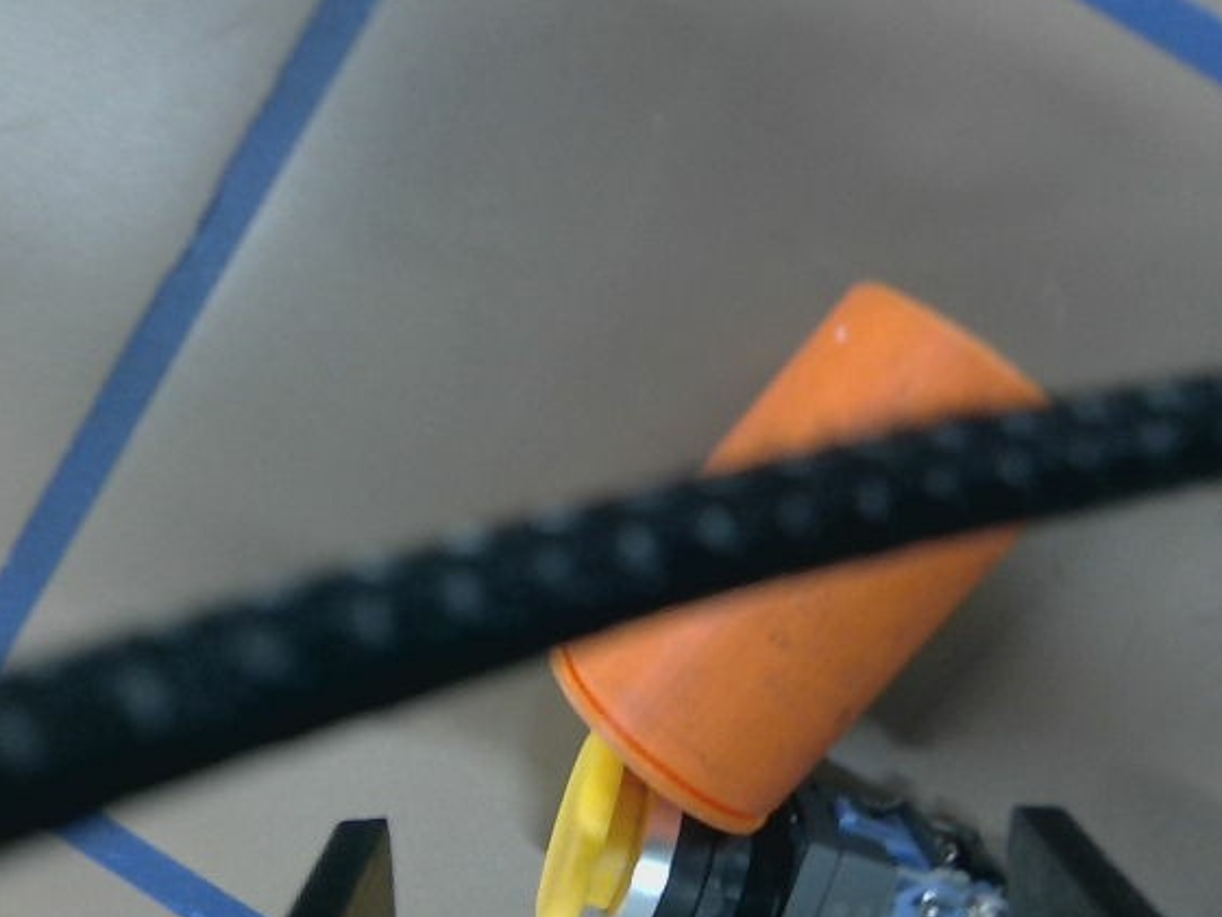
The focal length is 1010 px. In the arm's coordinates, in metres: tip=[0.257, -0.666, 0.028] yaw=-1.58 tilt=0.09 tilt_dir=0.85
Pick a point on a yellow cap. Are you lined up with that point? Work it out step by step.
Yellow cap: at (595, 841)
Going straight down, the gripper lands at: (692, 823)
Error right in the picture ≈ -0.015 m
Error up in the picture ≈ -0.001 m
Picture right, in the arm's axes = (cos(yaw), sin(yaw)) = (cos(-1.58), sin(-1.58)) = (-0.009, -1.000)
Picture up, in the arm's axes = (-sin(yaw), cos(yaw)) = (1.000, -0.009)
Move = error right * picture right + error up * picture up = -0.015 * (-0.009, -1.000) + (-0.001) * (1.000, -0.009) = (-0.001, 0.015) m
Goal = tip + move = (0.257, -0.666) + (-0.001, 0.015) = (0.256, -0.651) m
Length of the move = sqrt((-0.001)^2 + 0.015^2) = 0.015 m
Lined up (within 0.02 m)? 0.015 < 0.02, so yes
